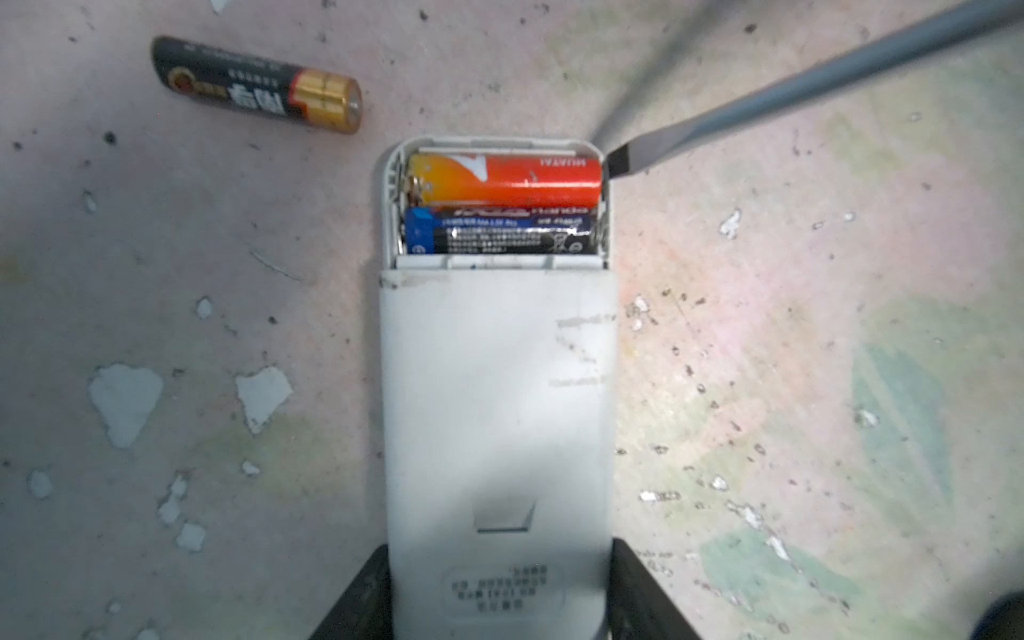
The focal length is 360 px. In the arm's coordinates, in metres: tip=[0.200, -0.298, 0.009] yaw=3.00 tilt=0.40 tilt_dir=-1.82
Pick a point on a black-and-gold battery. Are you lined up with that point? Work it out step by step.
Black-and-gold battery: at (254, 83)
Going straight down, the gripper lands at: (494, 548)
Offset right in the picture ≈ -0.054 m
Offset up in the picture ≈ 0.107 m
Picture right, in the arm's axes = (cos(yaw), sin(yaw)) = (cos(3.00), sin(3.00)) = (-0.990, 0.141)
Picture up, in the arm's axes = (-sin(yaw), cos(yaw)) = (-0.141, -0.990)
Move = offset right · picture right + offset up · picture up = -0.054 · (-0.990, 0.141) + 0.107 · (-0.141, -0.990) = (0.038, -0.114) m
New position = tip + move = (0.200, -0.298) + (0.038, -0.114) = (0.238, -0.412) m
Length of the move = √(0.038² + (-0.114)²) = 0.120 m
Lined up (within 0.02 m)? 0.120 ≥ 0.02, so no
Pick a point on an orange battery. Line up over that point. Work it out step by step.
Orange battery: at (545, 183)
Going straight down, the gripper lands at: (494, 548)
Offset right in the picture ≈ 0.010 m
Offset up in the picture ≈ 0.084 m
Picture right, in the arm's axes = (cos(yaw), sin(yaw)) = (cos(3.00), sin(3.00)) = (-0.990, 0.141)
Picture up, in the arm's axes = (-sin(yaw), cos(yaw)) = (-0.141, -0.990)
Move = offset right · picture right + offset up · picture up = 0.010 · (-0.990, 0.141) + 0.084 · (-0.141, -0.990) = (-0.022, -0.082) m
New position = tip + move = (0.200, -0.298) + (-0.022, -0.082) = (0.178, -0.380) m
Length of the move = √((-0.022)² + (-0.082)²) = 0.085 m
Already lined up (within 0.02 m)? 0.085 ≥ 0.02, so no
